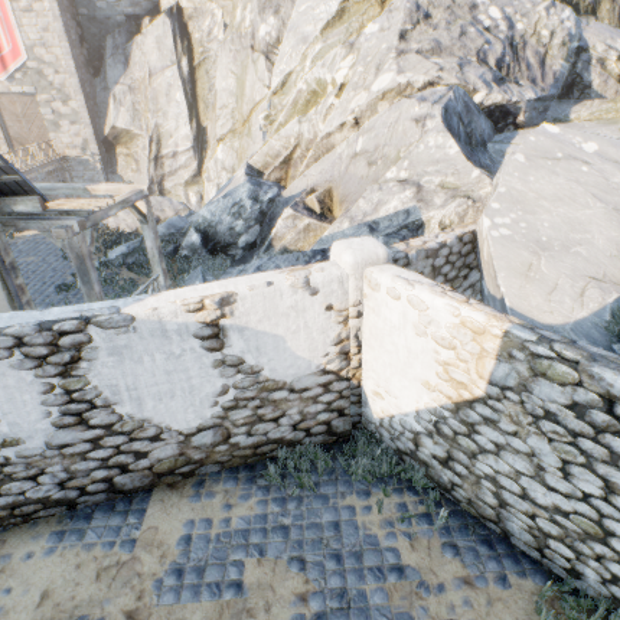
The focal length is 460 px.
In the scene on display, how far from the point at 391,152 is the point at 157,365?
8467 millimetres

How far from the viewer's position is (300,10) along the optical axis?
78.0 ft

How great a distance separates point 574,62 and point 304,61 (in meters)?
11.7

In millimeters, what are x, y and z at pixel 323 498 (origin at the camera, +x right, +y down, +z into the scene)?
(220, 2784, 6540)

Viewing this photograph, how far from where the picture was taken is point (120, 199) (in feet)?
34.4

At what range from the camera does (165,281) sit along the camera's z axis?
12.3 meters

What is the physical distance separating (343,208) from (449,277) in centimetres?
559

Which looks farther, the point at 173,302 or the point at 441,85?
the point at 441,85

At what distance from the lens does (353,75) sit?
49.6ft

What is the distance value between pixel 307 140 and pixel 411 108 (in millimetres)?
5045

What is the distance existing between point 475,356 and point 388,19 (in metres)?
13.9

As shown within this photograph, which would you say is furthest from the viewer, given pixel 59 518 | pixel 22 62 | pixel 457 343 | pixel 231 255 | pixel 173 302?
pixel 22 62

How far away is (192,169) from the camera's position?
3271 cm

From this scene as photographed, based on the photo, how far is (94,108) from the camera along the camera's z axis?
36.1 m

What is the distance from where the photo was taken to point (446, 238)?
758cm

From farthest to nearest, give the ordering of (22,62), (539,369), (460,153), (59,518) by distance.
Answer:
(22,62)
(460,153)
(59,518)
(539,369)

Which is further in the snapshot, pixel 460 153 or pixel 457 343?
pixel 460 153

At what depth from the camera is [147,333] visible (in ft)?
19.6

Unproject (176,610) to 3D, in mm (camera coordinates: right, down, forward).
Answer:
(-1550, 3538, 5228)

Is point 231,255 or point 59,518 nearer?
point 59,518

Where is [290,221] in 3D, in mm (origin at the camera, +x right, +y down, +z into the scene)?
(-439, -2267, 12578)

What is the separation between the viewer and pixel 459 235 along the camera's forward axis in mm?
7752

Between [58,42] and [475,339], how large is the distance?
3734 centimetres
